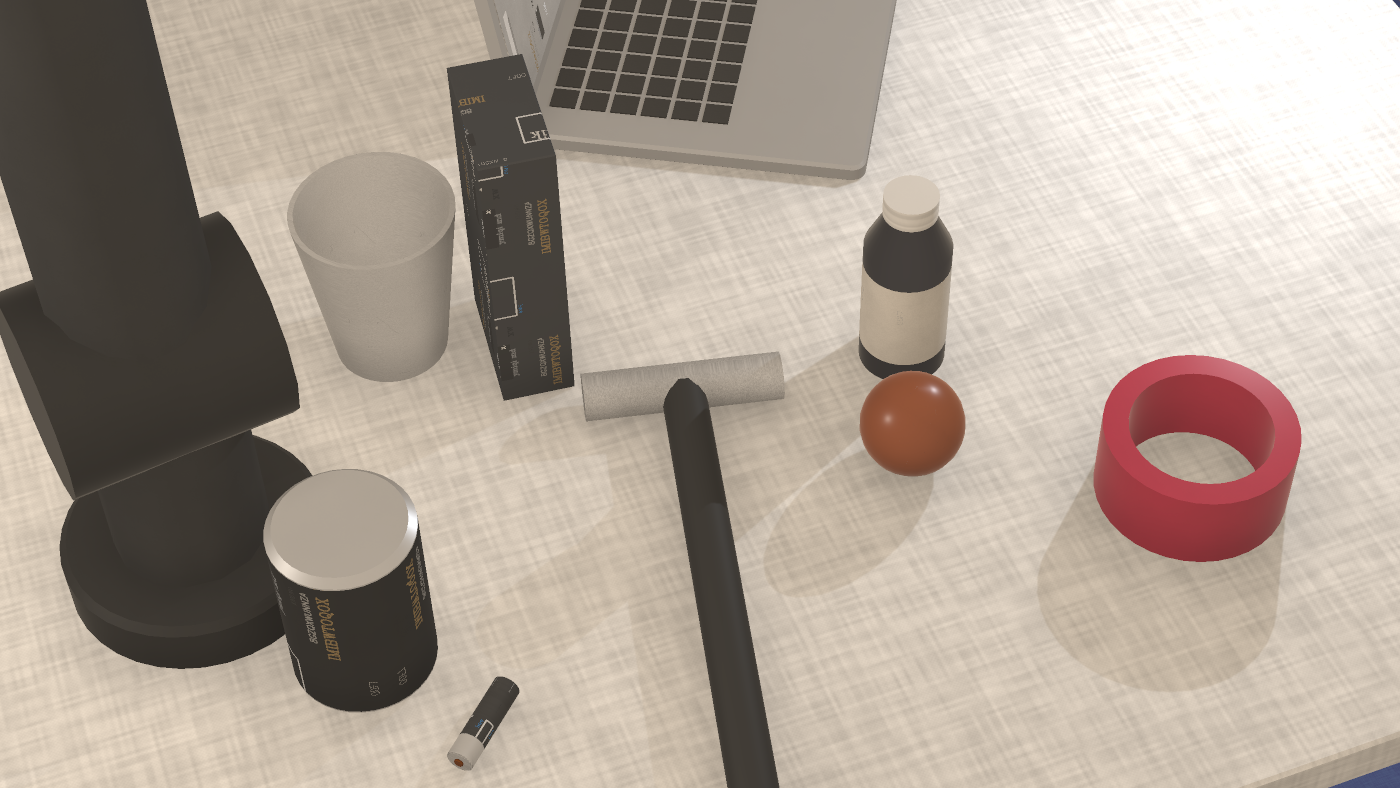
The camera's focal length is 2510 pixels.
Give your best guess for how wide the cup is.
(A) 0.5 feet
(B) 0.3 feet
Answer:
(B)
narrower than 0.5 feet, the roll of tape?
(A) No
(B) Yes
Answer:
(B)
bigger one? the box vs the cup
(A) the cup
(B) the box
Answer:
(B)
